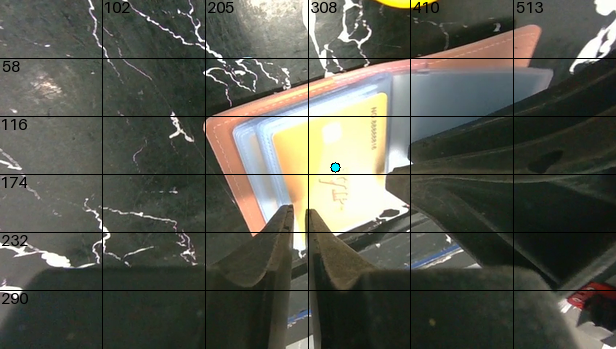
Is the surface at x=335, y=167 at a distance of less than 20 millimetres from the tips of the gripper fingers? No
